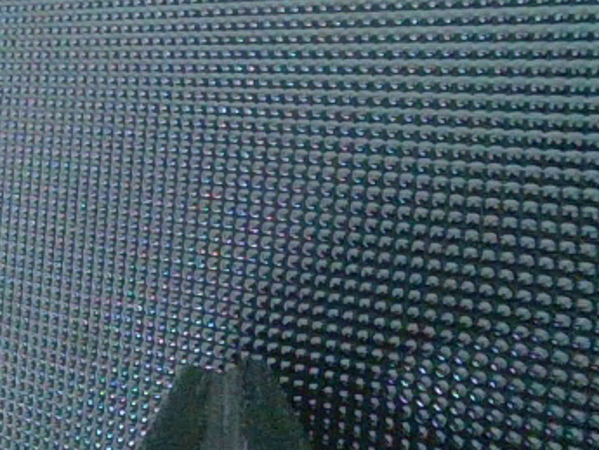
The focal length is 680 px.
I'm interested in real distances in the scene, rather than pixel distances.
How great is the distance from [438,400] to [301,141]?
4.0 cm

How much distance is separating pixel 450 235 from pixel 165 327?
0.046 metres

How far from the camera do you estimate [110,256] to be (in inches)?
4.43

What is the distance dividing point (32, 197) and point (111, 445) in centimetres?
4.5

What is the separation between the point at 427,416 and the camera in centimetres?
9.6

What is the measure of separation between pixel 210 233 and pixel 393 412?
37 millimetres

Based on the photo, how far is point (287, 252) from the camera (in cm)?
10.2

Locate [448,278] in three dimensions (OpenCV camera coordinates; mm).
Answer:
(20, 7, 96)

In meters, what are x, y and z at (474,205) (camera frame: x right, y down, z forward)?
(0.023, -0.003, 0.095)

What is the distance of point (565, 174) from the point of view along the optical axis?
0.092 meters

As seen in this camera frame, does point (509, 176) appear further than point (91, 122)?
No

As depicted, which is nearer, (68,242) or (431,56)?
(431,56)

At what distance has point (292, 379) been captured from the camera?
0.102m

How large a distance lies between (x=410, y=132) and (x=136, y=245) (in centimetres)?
4.7

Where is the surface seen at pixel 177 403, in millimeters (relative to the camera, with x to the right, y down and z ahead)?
(-14, 20, 77)

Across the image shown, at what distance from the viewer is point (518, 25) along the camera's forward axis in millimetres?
92

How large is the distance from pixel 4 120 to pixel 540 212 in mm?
93

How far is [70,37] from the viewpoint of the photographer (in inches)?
4.56

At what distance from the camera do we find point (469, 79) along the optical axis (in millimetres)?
94

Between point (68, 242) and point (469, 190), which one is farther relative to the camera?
point (68, 242)

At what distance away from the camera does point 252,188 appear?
0.103 meters
